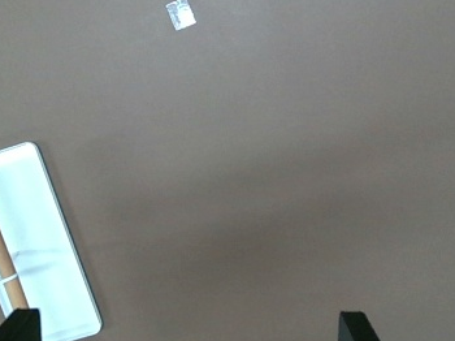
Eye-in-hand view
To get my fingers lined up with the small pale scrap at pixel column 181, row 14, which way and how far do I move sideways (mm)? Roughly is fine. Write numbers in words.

Left by thirty-seven millimetres

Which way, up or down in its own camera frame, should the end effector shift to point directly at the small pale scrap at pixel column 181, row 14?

Up

